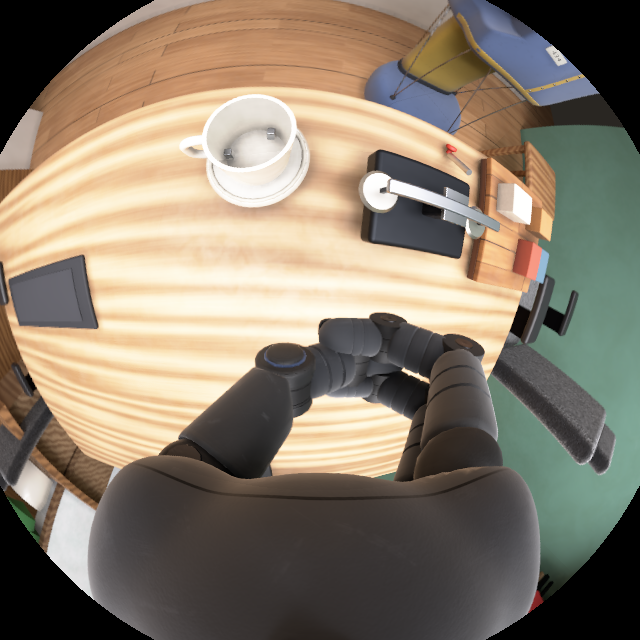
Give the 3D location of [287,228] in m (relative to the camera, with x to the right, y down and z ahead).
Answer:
(-0.046, -0.130, 0.287)

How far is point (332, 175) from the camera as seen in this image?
0.264 metres

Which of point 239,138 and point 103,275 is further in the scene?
point 103,275

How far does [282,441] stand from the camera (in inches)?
2.64

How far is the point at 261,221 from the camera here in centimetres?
27.6

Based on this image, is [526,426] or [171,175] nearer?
[171,175]

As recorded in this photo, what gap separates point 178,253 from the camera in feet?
0.877

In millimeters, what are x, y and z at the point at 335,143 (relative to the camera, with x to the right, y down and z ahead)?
(23, -256, 242)

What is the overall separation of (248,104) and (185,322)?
322 mm

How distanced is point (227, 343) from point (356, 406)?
0.313 meters

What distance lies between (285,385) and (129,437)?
2.401 ft

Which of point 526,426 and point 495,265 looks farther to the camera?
point 526,426

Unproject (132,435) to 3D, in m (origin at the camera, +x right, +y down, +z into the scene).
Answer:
(-0.553, 0.340, 0.404)

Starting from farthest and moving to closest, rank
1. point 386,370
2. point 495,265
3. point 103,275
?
point 495,265 > point 103,275 > point 386,370

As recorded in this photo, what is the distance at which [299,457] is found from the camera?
52.6 centimetres

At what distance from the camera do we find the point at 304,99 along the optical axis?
0.658 feet

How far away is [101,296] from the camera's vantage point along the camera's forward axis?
0.254 meters

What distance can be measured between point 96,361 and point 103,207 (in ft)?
1.094

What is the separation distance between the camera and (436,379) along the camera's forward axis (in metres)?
0.072

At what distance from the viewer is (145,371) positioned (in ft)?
1.095

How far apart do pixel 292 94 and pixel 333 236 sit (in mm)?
244

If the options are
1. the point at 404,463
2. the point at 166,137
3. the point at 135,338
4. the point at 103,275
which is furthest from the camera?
the point at 135,338

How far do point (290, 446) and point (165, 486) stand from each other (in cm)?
56.0
